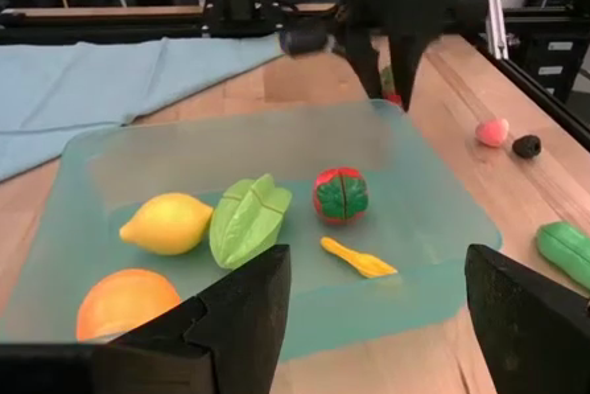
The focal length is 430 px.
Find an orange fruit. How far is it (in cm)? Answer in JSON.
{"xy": [133, 295], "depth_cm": 22.0}
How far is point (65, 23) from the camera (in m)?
0.637
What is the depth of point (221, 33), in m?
0.626
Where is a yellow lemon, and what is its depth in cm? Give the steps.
Pixel: (166, 226)
Endpoints: (138, 210), (201, 236)
Size in pixels = sqrt((201 - 138)^2 + (236 - 210)^2) = 68 px
Actual size ≈ 4.6 cm
Distance from the camera = focal length * actual size / size in pixels = 430 * 4.6 / 68 = 29.1 cm
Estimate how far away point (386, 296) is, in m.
0.229
